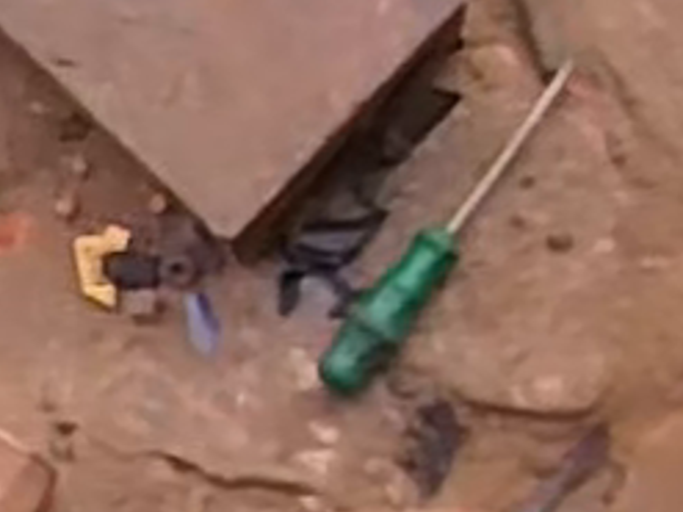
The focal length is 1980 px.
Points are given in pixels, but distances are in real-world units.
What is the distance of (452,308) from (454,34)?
95mm

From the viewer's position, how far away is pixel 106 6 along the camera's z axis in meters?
0.654

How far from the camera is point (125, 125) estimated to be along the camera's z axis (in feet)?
2.153

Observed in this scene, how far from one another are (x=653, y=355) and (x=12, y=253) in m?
0.230

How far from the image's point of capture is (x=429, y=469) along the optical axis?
2.296 feet

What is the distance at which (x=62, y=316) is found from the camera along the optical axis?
2.326ft

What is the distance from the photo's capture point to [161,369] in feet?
2.313

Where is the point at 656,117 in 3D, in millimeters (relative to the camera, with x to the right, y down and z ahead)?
(108, -47, 695)

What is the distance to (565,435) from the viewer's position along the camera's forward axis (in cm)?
69.7

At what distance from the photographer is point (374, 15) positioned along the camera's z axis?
25.56 inches

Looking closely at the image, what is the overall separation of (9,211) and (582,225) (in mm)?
204

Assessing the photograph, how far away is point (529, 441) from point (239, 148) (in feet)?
0.490

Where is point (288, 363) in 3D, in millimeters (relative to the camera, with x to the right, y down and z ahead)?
(-19, 38, 702)

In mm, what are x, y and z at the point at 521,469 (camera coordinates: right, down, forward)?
(63, 75, 700)

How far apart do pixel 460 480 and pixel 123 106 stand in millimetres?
178

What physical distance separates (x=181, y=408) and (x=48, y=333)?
5.5cm

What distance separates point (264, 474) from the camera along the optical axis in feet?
2.299

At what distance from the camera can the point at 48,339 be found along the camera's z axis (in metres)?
0.709
